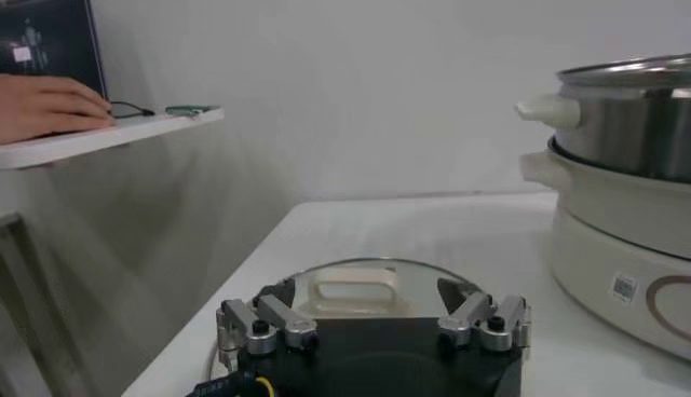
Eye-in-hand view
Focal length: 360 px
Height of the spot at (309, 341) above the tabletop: 15 cm.
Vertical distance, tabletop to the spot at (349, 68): 25 cm.
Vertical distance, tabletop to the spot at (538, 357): 0 cm.
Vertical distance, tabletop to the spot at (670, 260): 9 cm.
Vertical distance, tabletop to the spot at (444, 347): 14 cm.
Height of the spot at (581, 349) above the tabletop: 0 cm.
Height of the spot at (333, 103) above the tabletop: 19 cm.
